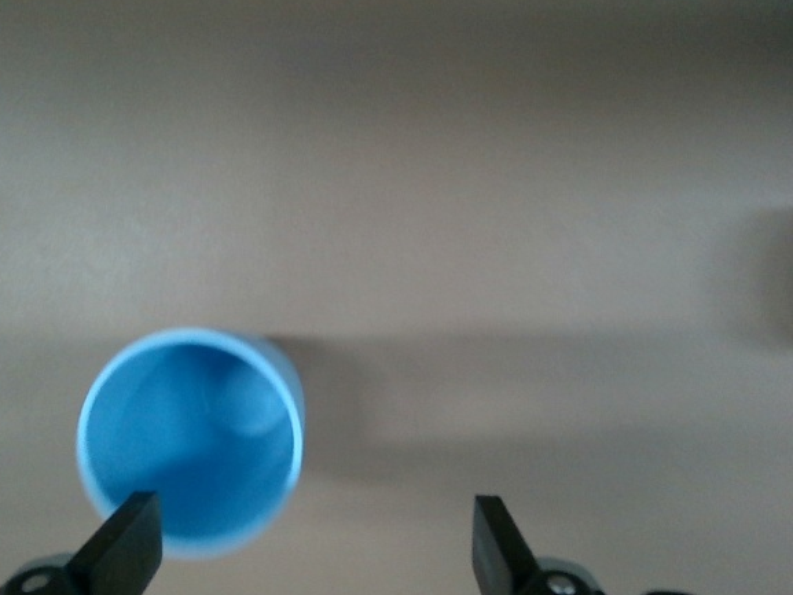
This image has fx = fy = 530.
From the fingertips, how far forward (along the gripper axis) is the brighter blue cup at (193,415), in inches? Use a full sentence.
In the pointing direction, the distance still to close between the jaws and the brighter blue cup at (193,415) is 4 inches.
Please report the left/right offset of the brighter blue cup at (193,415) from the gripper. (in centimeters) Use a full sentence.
Seen from the wrist camera, the brighter blue cup at (193,415) is offset from the fingertips by 7 centimeters to the left.
